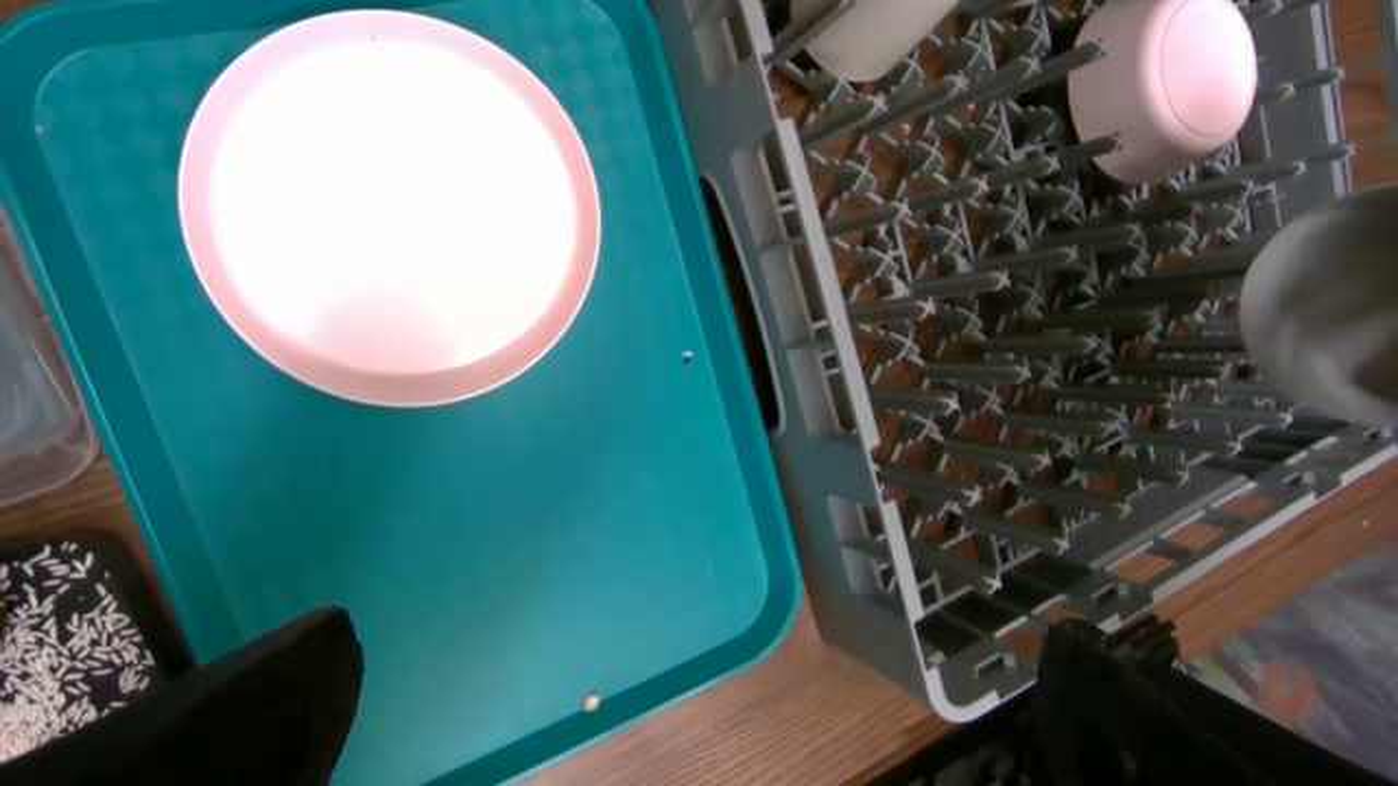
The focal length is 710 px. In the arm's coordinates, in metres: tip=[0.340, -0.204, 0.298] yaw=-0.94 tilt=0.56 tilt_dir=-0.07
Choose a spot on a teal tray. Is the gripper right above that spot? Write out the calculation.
Teal tray: at (536, 527)
Going straight down, the gripper lands at: (485, 435)
Error right in the image ≈ 0.026 m
Error up in the image ≈ -0.050 m
Image right, in the arm's axes = (cos(yaw), sin(yaw)) = (cos(-0.94), sin(-0.94)) = (0.590, -0.808)
Image up, in the arm's axes = (-sin(yaw), cos(yaw)) = (0.808, 0.590)
Move = error right · image right + error up · image up = 0.026 · (0.590, -0.808) + (-0.050) · (0.808, 0.590) = (-0.025, -0.051) m
Target = tip + move = (0.340, -0.204) + (-0.025, -0.051) = (0.315, -0.255) m
Distance to move = √((-0.025)² + (-0.051)²) = 0.057 m
Lined up (within 0.02 m)? 0.057 ≥ 0.02, so no
